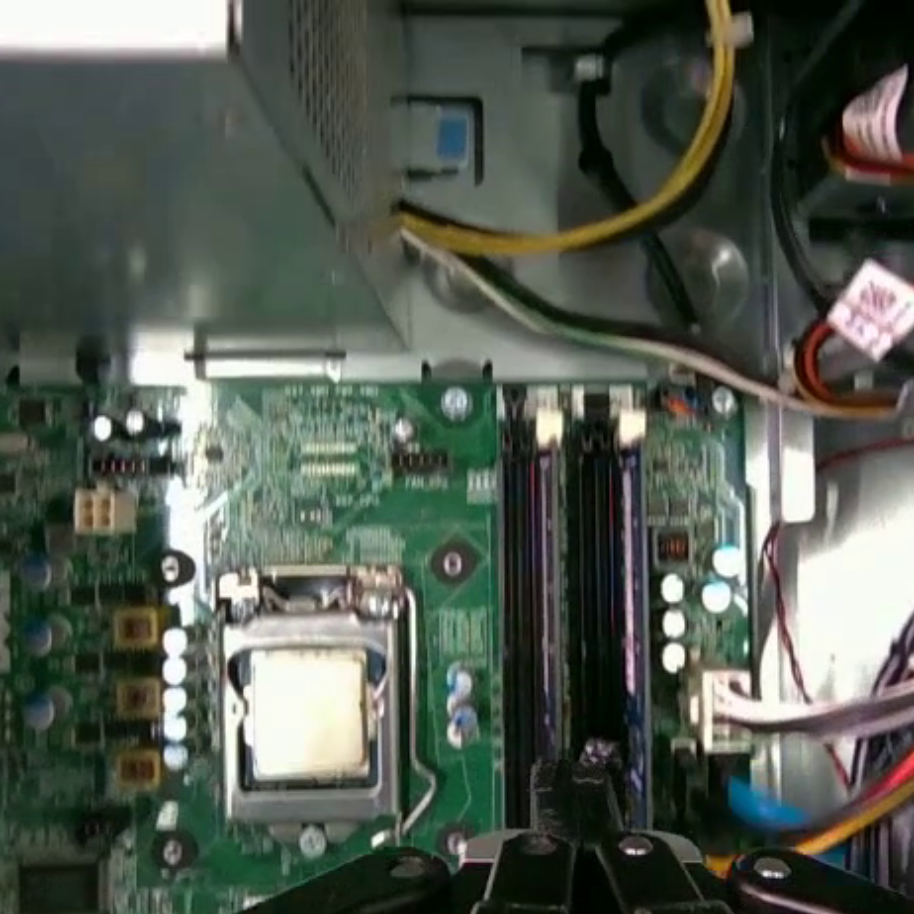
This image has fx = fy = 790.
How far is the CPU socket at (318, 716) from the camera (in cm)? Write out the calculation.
Real size ≈ 6.6 cm
Opposite edges: (315, 566), (321, 819)
Size in pixels = √((321 − 315)² + (819 − 566)²) = 253 px
Depth = focal length × real size / size in pixels = 790 × 6.6 / 253 = 20.6 cm
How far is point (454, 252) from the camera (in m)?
0.202
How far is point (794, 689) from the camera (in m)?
0.225
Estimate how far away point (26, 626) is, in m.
0.201
